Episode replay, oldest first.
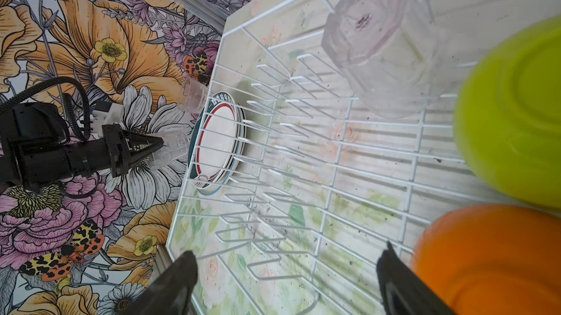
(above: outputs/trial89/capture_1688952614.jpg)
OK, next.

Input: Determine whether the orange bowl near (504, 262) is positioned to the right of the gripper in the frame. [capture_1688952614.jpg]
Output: Yep
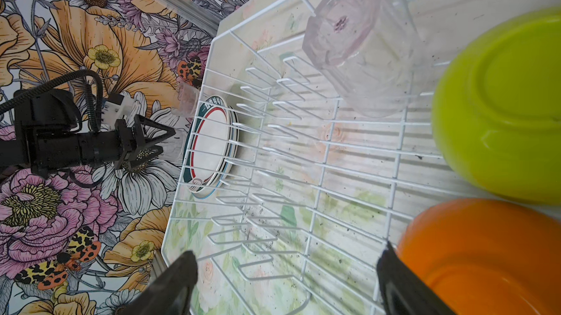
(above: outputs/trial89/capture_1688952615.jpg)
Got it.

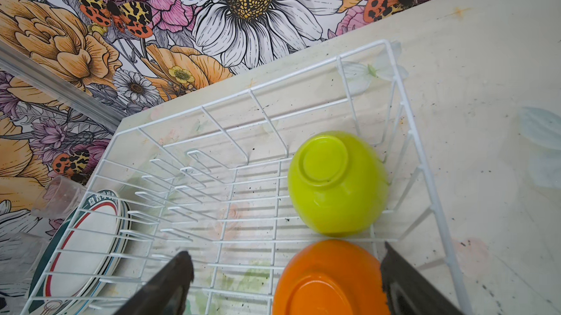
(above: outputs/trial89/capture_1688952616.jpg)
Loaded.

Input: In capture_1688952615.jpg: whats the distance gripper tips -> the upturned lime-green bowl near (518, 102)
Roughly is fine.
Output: 13 cm
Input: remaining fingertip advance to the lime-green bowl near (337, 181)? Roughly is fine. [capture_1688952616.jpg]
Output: 10 cm
